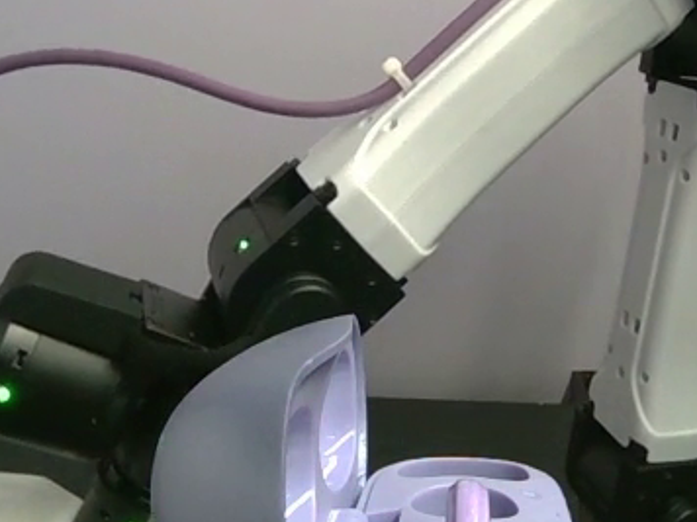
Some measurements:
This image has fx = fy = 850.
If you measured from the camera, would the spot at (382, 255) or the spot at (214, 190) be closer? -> spot at (382, 255)
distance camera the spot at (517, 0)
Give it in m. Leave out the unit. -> 0.35
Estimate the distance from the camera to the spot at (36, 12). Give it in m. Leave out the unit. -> 0.80
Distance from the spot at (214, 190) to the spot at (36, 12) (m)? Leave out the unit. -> 0.23
